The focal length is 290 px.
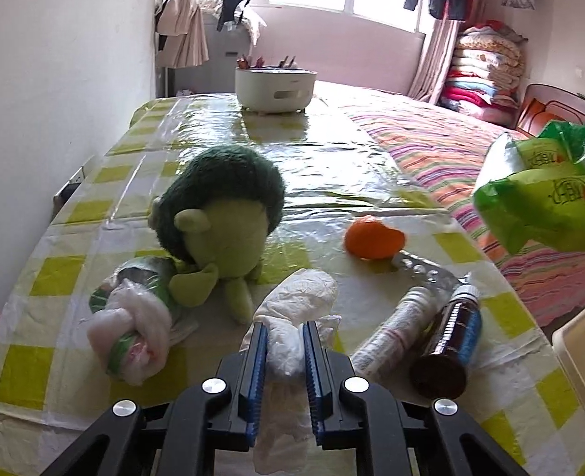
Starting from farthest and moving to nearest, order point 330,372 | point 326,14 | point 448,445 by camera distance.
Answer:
1. point 326,14
2. point 330,372
3. point 448,445

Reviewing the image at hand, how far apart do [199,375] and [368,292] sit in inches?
6.06

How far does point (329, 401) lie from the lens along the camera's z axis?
7.0 cm

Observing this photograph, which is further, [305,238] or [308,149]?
[308,149]

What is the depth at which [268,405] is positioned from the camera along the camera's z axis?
98 mm

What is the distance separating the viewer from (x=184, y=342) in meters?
0.186

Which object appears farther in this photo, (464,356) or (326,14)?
(326,14)

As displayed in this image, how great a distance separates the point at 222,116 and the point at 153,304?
61.4cm

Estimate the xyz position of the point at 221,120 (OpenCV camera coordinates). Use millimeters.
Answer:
(-161, -271, 621)

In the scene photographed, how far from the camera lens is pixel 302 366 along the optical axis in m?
0.101

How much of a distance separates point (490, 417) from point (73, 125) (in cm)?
94.2

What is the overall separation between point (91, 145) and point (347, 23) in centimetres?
247.9

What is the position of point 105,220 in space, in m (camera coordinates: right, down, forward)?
(-0.214, -0.024, 0.287)

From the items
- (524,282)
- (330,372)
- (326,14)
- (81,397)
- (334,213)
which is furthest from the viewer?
(326,14)

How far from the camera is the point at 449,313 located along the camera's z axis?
0.625 feet

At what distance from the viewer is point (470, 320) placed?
0.579 feet

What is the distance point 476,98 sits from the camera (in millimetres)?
1988

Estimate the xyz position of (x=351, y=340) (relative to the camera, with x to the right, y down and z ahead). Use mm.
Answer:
(44, 75, 205)

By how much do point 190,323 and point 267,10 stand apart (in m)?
2.676

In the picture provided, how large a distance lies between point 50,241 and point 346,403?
341mm

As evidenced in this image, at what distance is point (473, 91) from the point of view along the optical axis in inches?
78.89

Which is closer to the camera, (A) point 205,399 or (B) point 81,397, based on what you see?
(A) point 205,399

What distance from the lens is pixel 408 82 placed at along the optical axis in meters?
2.529
